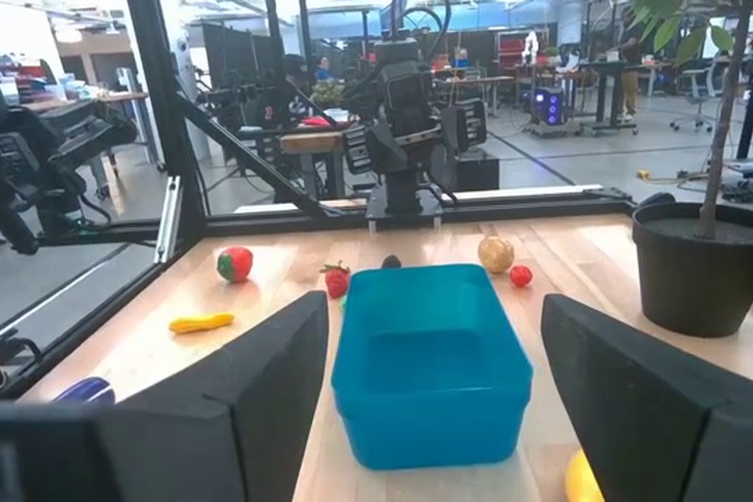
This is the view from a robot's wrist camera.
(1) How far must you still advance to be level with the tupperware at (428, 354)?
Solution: Looks like 10.3 inches.
